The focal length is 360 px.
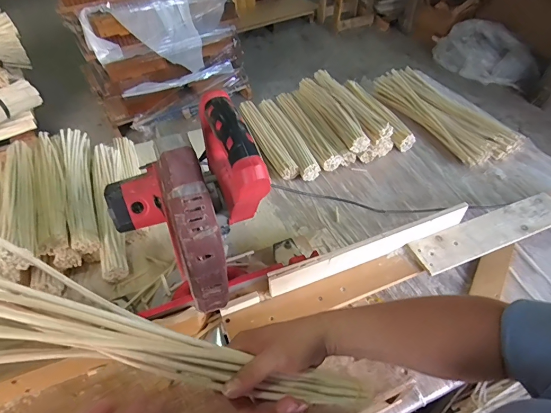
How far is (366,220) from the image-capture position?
3.076 feet

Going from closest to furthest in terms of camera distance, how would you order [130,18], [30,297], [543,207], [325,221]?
[30,297]
[543,207]
[325,221]
[130,18]

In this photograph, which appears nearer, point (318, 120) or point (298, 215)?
point (298, 215)

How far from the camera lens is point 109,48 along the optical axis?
1987 mm

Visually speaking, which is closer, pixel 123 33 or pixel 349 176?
pixel 349 176

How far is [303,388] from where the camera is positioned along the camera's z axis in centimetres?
38.5

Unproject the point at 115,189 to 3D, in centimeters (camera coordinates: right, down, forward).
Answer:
(-28.7, -3.0, 64.4)

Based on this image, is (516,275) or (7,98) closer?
(516,275)

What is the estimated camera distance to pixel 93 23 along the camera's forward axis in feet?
6.14

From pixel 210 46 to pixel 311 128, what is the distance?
4.731 ft

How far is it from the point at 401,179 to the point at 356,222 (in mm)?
224

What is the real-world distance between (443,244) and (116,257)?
0.69 metres

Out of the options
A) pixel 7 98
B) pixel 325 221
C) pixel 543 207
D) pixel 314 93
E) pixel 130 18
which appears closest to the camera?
pixel 543 207

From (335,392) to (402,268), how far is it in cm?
35.4

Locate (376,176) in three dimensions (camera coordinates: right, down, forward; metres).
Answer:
(0.297, -0.088, 1.055)

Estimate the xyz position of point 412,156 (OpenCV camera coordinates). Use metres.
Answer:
(0.419, -0.151, 1.100)

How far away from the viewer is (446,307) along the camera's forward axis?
0.39 metres

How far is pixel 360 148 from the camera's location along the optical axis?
1035mm

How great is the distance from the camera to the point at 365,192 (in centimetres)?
101.6

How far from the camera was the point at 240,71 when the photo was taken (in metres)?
2.50

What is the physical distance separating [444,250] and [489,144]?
51.9 cm

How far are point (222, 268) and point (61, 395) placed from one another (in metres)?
0.38

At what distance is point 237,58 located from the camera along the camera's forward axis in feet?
7.94
